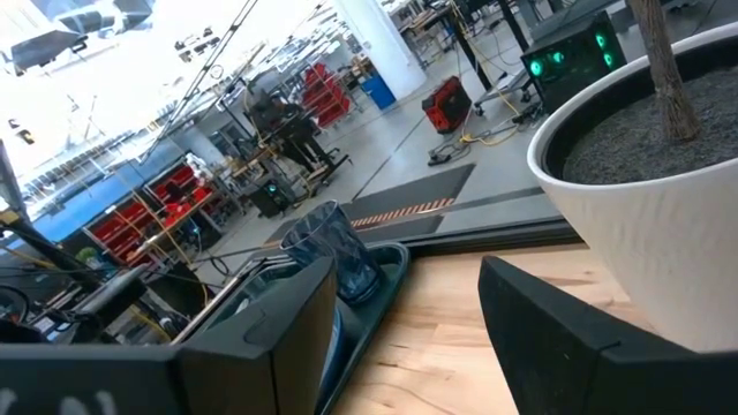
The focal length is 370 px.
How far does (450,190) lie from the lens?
3128mm

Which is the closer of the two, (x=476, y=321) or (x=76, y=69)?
(x=476, y=321)

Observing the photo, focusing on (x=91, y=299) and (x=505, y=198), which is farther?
(x=505, y=198)

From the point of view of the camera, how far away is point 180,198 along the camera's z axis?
203.14 inches

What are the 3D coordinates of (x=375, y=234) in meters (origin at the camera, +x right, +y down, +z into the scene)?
(0.013, 0.223, 3.325)

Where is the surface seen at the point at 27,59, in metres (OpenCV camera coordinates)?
(-3.630, -1.570, 3.879)

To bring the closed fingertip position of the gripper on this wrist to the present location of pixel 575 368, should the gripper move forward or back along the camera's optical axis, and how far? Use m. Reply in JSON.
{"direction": "back", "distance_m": 0.045}

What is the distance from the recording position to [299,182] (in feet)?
18.018

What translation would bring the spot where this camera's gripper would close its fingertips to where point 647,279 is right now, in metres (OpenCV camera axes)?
(0.125, 0.016, 0.074)

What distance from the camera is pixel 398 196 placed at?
12.212ft

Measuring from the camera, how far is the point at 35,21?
3.753 m

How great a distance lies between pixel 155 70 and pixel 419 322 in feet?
19.008

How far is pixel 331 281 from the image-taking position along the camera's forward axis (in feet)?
0.325

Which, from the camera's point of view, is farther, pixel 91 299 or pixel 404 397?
pixel 91 299

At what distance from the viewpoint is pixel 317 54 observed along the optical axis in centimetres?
578.5

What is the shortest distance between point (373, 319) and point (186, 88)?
5.793 m

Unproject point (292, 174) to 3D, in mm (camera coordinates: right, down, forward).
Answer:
(-1194, -509, 5478)

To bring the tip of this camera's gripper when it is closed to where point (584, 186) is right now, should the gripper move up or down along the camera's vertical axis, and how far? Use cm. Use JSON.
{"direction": "up", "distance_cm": 2.9}

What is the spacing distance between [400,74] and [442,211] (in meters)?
3.458

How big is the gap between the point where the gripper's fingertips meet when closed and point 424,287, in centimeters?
32.3

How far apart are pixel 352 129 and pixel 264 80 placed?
1.593 meters

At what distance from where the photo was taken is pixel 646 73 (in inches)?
8.42

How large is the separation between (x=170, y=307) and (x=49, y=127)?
13.990 feet

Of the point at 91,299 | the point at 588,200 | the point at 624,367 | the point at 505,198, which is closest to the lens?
the point at 624,367

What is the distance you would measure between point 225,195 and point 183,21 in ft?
8.001

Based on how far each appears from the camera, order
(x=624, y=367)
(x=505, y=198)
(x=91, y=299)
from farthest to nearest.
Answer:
(x=505, y=198) → (x=91, y=299) → (x=624, y=367)

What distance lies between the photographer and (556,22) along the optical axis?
2917mm
